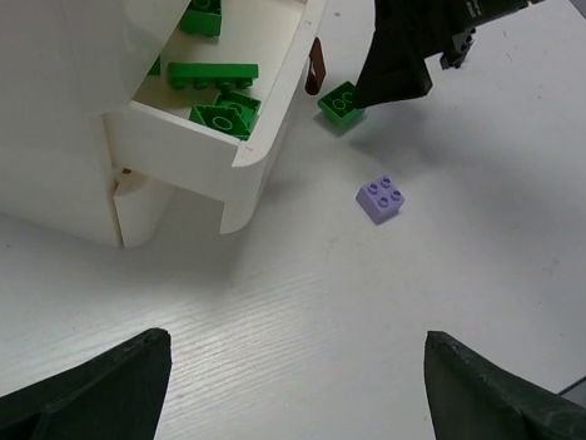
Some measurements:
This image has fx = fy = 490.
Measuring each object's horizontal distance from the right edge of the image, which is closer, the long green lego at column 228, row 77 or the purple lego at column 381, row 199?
the purple lego
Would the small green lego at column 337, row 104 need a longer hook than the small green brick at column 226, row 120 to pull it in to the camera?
yes
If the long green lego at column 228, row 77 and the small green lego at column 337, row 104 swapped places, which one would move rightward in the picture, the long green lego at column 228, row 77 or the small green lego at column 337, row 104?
the long green lego
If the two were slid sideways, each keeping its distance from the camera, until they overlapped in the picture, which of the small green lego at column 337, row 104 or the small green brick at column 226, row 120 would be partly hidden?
the small green lego
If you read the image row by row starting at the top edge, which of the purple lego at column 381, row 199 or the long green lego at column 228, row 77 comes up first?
the long green lego
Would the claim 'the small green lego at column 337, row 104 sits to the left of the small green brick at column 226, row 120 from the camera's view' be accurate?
no
